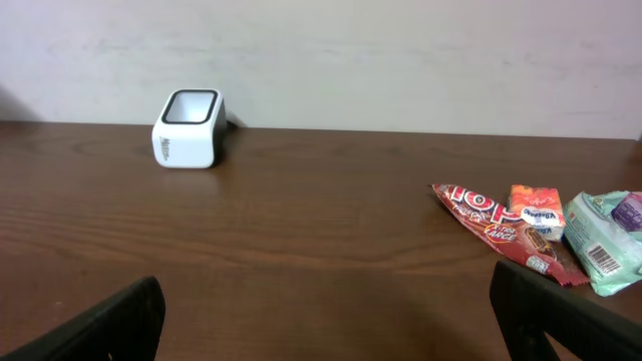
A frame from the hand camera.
What's the distance to the pale blue packet from the camera position? A rough figure will do.
Answer: About 299 millimeters.
am i right that the spot at x=171, y=175 is further from camera than the red wrapper at x=498, y=230
True or false?
Answer: True
Along the viewing direction, how far away is the orange packet at x=535, y=210? A rough figure will do.
Answer: About 355 millimeters.
Find the depth of the spot at x=165, y=68. A rough figure will do.
Answer: Approximately 552 millimeters.
